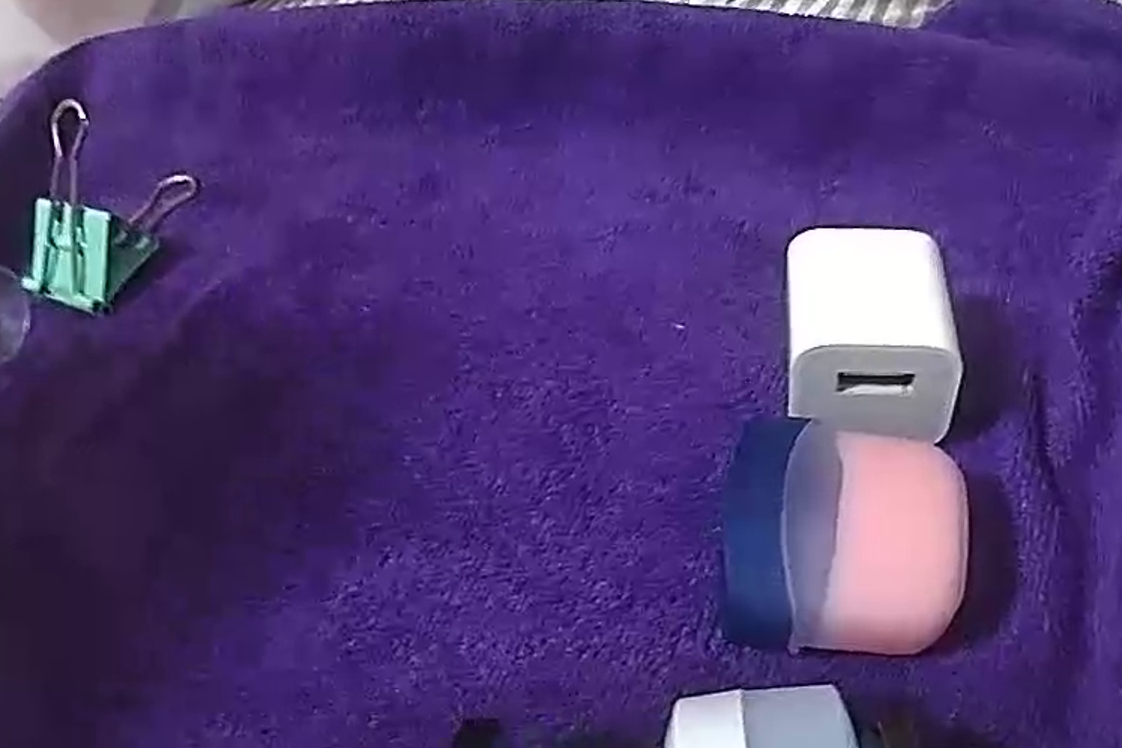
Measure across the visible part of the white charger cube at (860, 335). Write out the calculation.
Actual size: about 2.6 cm
Edge pixels: (789, 335), (957, 335)
Size in pixels = 957 - 789 = 168 px
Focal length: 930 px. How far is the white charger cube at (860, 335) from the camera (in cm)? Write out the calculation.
Depth = focal length * actual size / size in pixels = 930 * 2.6 / 168 = 14.4 cm
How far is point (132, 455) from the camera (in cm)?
17.3
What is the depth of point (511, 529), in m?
0.15
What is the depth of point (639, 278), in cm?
18.5
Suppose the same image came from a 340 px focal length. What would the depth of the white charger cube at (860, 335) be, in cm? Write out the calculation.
Depth = focal length * actual size / size in pixels = 340 * 2.6 / 168 = 5.3 cm
